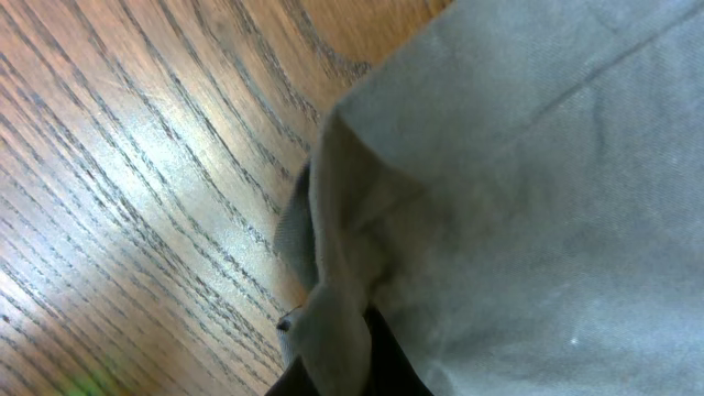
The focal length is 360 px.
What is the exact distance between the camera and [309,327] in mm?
71

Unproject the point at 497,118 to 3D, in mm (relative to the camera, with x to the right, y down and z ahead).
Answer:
(30, -17, 74)

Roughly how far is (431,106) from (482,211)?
2.7cm

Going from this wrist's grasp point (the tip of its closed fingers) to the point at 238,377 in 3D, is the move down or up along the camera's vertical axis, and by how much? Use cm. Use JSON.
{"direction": "down", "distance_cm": 2.0}

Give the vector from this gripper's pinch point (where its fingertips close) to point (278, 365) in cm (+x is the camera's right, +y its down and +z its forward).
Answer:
(-2.1, 1.5, 0.9)

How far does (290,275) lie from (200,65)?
0.054m

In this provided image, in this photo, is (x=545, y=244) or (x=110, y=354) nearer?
(x=545, y=244)

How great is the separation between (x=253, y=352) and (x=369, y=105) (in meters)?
0.077

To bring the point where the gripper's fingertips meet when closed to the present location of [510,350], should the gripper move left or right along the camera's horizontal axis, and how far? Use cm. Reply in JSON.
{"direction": "right", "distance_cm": 4.2}

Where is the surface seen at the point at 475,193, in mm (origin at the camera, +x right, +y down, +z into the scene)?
(27, -1, 80)

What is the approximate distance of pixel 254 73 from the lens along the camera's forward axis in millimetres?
77

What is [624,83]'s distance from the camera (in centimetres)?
7.0

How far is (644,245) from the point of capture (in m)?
0.082

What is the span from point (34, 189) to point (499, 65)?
111 millimetres

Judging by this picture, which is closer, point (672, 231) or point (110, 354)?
point (672, 231)

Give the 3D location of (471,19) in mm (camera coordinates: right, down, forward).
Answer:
(23, -36, 70)

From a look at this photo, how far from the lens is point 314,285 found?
0.093 metres

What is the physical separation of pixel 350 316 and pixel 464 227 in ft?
0.108

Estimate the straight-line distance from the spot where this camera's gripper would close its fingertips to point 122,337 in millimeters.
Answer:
66

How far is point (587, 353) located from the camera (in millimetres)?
94

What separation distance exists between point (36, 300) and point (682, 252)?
0.165m

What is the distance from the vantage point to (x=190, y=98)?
0.079 metres

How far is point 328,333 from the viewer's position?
7.6 centimetres

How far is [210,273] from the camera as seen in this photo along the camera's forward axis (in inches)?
3.70
